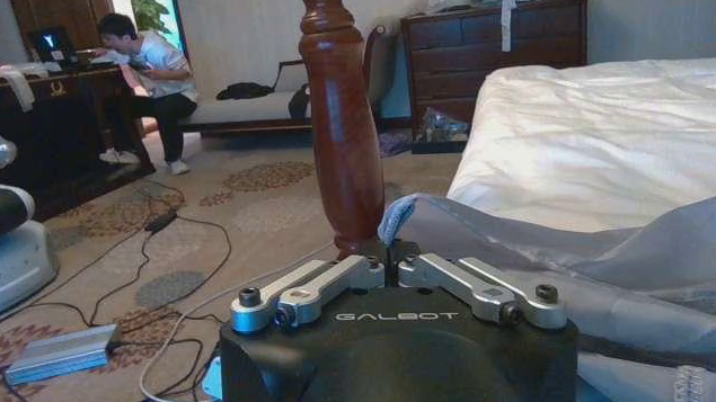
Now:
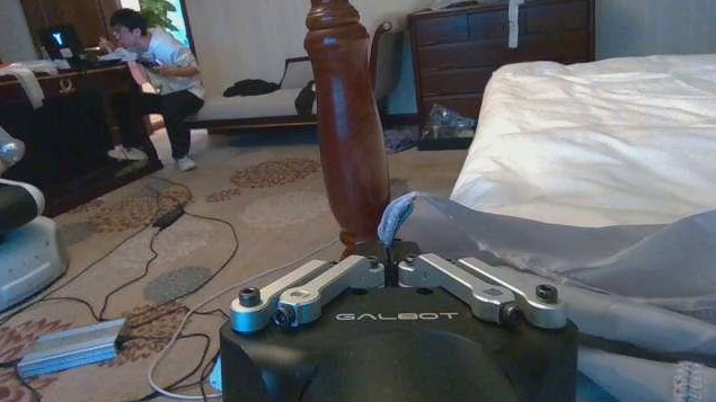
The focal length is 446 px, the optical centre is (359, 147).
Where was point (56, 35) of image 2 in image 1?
[48, 37]
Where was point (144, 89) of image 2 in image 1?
[137, 92]
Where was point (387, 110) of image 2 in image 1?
[381, 114]
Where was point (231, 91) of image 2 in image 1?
[224, 94]
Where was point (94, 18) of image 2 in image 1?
[85, 21]
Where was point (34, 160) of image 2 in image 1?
[24, 163]
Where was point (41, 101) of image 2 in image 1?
[31, 104]
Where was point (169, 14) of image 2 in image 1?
[162, 16]
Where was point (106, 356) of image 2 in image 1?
[97, 362]
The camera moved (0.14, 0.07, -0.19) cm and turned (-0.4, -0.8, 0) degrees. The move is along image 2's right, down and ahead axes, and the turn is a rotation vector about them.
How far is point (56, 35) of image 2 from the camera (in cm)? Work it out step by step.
Match in image 1: (48, 37)
Lens distortion: small
Corrected for the turn = (48, 37) rotated by (0.4, 0.8, 0) degrees = (57, 35)
Parallax in x = 57 − 56 = 1 px, too small to triangulate
Depth by eye ≈ 271.4 cm
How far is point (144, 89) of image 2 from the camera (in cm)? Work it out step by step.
Match in image 1: (137, 92)
Lens distortion: small
Corrected for the turn = (137, 92) rotated by (0.4, 0.8, 0) degrees = (145, 89)
Parallax in x = 145 − 144 = 1 px, too small to triangulate
Depth by eye ≈ 335.0 cm
